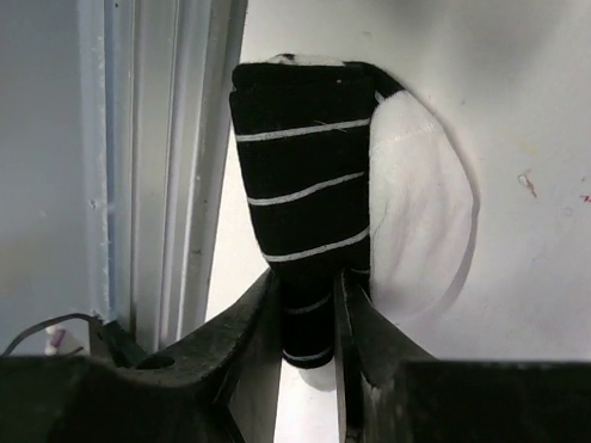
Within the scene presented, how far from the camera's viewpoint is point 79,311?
348mm

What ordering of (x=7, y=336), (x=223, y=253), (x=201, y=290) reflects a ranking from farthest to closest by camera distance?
(x=7, y=336) > (x=201, y=290) > (x=223, y=253)

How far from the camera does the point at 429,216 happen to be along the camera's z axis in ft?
0.394

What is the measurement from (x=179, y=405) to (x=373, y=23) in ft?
0.384

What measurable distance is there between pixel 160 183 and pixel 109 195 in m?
0.051

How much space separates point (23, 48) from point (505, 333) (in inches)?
11.64

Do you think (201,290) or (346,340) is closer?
(346,340)

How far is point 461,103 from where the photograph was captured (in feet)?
0.401

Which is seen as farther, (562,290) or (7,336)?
(7,336)

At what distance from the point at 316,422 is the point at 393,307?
101 millimetres

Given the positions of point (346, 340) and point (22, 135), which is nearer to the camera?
point (346, 340)

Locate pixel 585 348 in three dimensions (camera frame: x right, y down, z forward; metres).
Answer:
(0.077, 0.034, 0.119)

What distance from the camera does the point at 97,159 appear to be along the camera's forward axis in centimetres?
25.8

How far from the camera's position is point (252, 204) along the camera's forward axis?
0.122 m

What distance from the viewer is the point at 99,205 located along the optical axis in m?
0.271

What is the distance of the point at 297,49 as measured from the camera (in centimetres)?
15.3

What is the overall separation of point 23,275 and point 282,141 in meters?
0.384

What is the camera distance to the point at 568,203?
111 mm

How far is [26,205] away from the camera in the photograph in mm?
358

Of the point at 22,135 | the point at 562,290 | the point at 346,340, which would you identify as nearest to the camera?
the point at 346,340

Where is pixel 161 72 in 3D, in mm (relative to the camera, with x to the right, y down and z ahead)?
(-56, -63, 201)

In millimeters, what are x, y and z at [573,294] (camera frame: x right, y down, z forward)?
(72, 19, 117)

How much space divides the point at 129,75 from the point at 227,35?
67mm
